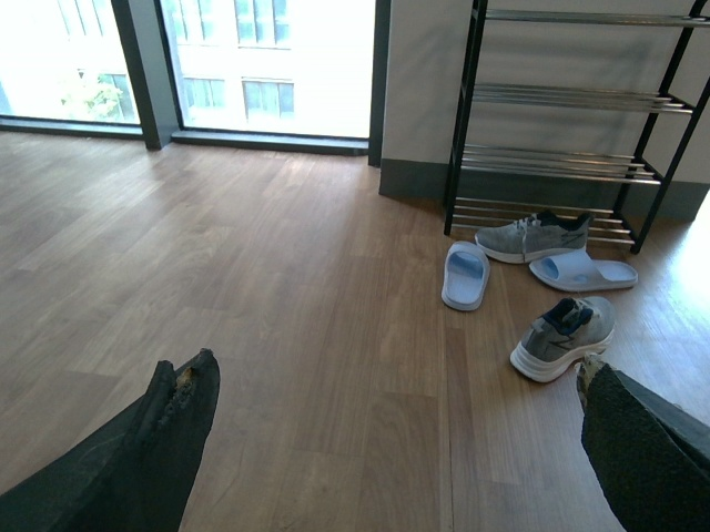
**Question:** Relative to the camera, is pixel (514, 501) nearer than pixel (206, 206)?
[A] Yes
[B] No
**Answer:** A

**Question:** Given pixel (198, 165) and pixel (387, 318), return the one closer to the camera.
[A] pixel (198, 165)
[B] pixel (387, 318)
**Answer:** B

**Question:** What is the distance between the camera and pixel (273, 456)?
[A] 0.638 m
[B] 1.057 m
**Answer:** A

